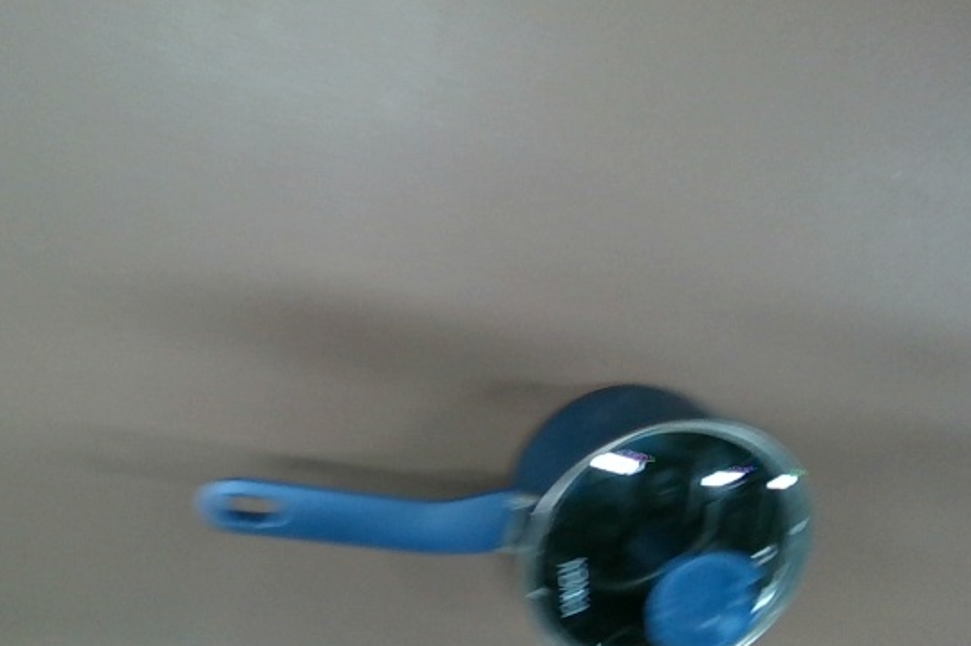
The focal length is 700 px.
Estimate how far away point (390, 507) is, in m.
0.367
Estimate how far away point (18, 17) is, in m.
0.352
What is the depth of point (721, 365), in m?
0.456
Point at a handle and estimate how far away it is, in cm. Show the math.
Location: (258, 507)
Edges: (199, 509), (509, 524)
Apparent size = √((509 - 199)² + (524 - 509)²) = 310 px
Physical size ≈ 16.7 cm
Distance from the camera = focal length · physical size / apparent size = 700 · 16.7 / 310 = 37.7 cm
